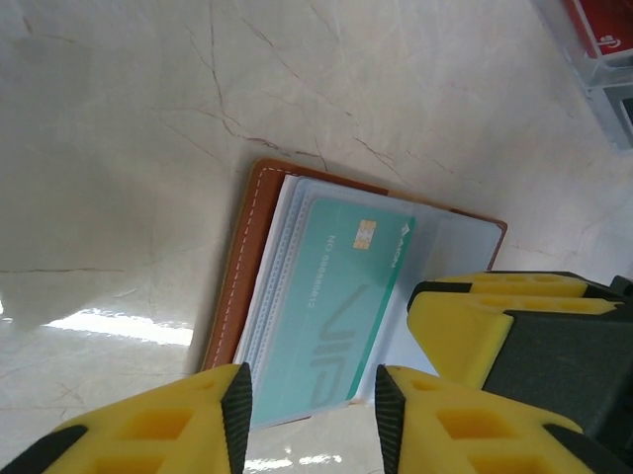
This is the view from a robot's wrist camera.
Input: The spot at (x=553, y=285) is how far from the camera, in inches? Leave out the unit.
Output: 5.8
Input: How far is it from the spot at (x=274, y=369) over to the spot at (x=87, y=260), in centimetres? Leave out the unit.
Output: 7.2
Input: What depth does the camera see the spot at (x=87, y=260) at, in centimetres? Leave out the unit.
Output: 10.1
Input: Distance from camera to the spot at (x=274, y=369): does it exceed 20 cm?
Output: No
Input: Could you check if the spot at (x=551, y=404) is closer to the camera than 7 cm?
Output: No
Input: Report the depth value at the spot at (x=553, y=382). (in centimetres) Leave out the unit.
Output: 11.5
